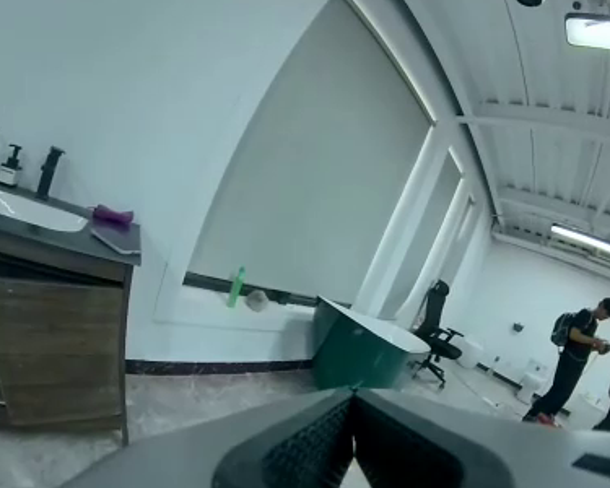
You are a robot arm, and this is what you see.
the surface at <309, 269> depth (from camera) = 1.86m
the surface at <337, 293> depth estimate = 2.13m
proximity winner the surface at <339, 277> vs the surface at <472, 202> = the surface at <339, 277>
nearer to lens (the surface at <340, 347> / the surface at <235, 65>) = the surface at <235, 65>
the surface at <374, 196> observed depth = 2.05m
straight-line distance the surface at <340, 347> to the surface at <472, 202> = 3.35m
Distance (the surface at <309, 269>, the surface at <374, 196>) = 0.85m
